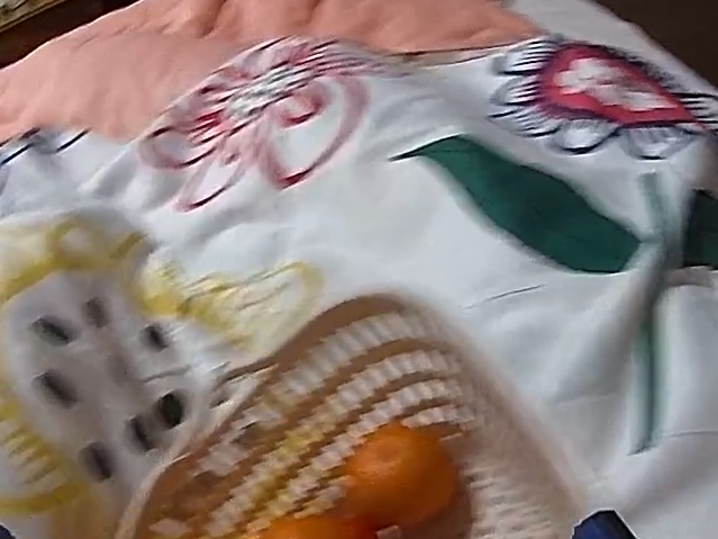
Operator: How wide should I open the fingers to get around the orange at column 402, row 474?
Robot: Approximately 41mm
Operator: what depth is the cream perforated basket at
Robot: Approximately 254mm
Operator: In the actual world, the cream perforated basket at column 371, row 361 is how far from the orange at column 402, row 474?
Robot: Approximately 43mm
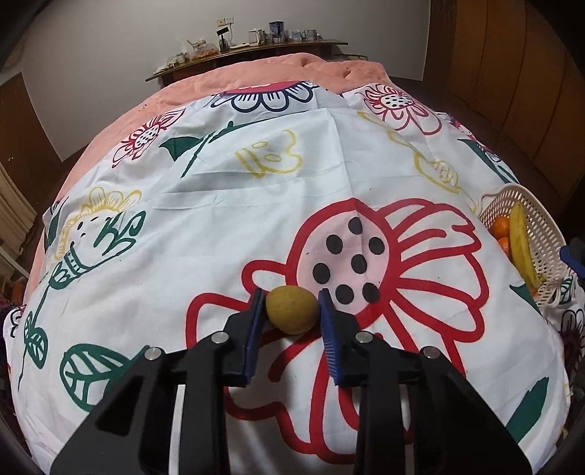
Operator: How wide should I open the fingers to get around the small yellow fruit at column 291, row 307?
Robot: Approximately 26mm
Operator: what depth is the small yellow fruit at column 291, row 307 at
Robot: Approximately 105mm
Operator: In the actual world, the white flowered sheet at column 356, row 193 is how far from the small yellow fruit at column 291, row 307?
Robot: Approximately 101mm
